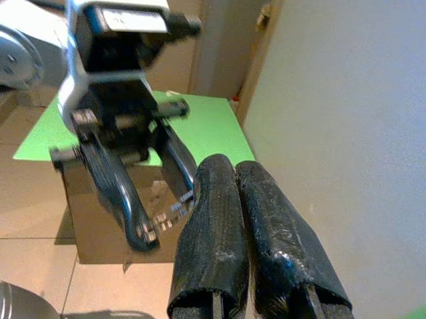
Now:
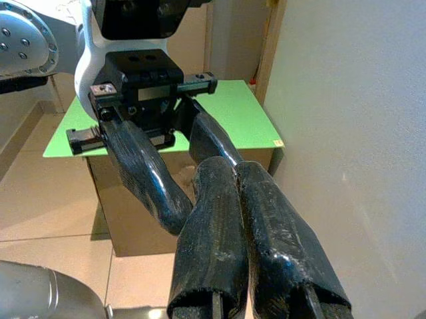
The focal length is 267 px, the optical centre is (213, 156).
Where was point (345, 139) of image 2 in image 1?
[312, 174]
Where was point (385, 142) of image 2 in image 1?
[346, 183]
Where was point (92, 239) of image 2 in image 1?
[55, 243]
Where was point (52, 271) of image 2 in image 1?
[7, 284]
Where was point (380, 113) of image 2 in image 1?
[344, 156]
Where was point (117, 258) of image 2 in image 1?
[80, 265]
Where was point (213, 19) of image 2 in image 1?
[202, 35]
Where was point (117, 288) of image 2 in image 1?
[77, 296]
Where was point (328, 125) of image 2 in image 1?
[299, 157]
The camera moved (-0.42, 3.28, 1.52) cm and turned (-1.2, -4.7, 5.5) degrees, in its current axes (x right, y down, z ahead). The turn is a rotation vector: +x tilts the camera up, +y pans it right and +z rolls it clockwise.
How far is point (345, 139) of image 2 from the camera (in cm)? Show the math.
Match in image 1: (312, 174)
Lens distortion: small
Corrected for the turn = (312, 174) rotated by (1.2, 4.7, -5.5) degrees = (339, 158)
Parallax in y = 158 - 139 = 19 px
Pixels from centre = 158 - 156 = 2 px
Depth = (focal length · move down - pixels from centre · move ahead) / parallax = (267 · 3.28 - 2 · 1.52) / 19 = (875.76 - 3.04) / 19 = 872.72 / 19 = 45.9 cm
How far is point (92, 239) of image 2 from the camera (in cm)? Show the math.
Match in image 1: (55, 243)
Lens distortion: small
Corrected for the turn = (55, 243) rotated by (1.2, 4.7, -5.5) degrees = (92, 246)
Parallax in y = 246 - 239 = 7 px, too small to triangulate
Depth by eye ≈ 94.7 cm
